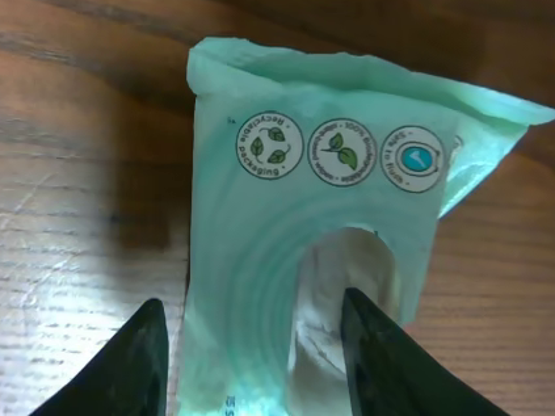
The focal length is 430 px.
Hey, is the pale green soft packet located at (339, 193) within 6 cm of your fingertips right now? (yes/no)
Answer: yes
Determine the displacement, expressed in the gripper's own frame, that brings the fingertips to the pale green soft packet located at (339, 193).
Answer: 2.2 cm to the right, 2.6 cm up, 1.8 cm forward
